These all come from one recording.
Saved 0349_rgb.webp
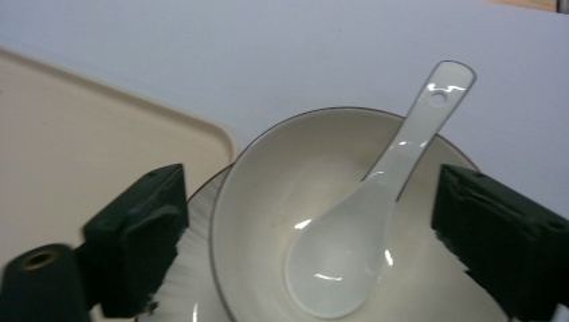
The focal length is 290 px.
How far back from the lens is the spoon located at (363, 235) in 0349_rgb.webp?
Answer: 15.7 cm
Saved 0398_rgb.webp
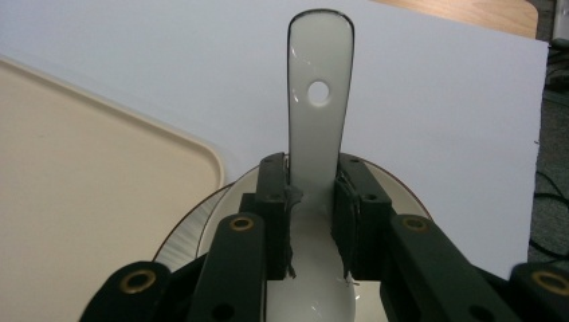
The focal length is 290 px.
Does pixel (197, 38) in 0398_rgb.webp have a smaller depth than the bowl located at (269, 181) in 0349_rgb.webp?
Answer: no
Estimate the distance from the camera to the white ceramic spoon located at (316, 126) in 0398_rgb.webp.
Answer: 9.0 cm
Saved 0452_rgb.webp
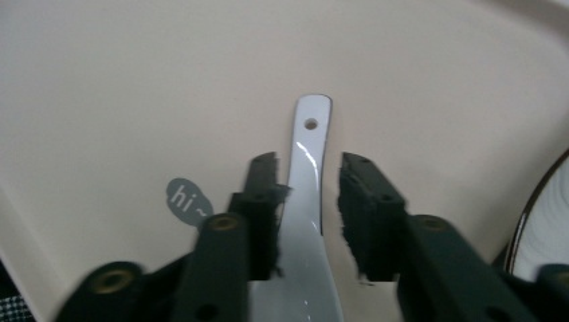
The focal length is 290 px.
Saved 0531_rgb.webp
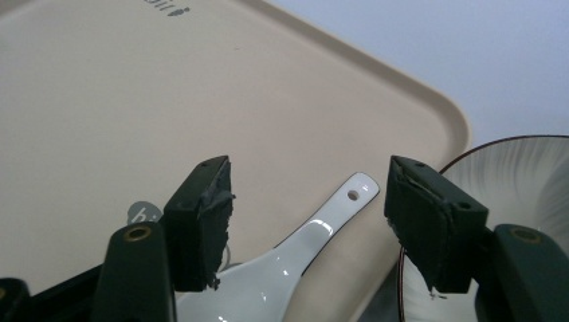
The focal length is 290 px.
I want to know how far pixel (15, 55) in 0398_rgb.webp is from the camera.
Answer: 30.4 cm
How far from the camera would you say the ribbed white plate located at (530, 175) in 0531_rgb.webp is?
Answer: 15.6 cm
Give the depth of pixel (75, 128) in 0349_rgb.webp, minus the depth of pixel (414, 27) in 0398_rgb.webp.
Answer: -6.4 cm
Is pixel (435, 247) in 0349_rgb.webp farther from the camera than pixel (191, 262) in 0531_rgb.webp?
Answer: yes
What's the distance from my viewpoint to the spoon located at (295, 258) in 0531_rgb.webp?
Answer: 14.4 cm
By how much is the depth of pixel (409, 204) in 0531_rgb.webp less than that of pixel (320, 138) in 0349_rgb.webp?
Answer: 6.5 cm
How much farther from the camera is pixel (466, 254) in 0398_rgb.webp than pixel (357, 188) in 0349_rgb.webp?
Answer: 4.6 cm
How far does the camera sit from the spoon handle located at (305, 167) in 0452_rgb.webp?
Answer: 12.4 cm
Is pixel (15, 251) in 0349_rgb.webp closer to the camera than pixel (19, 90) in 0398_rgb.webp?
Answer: yes
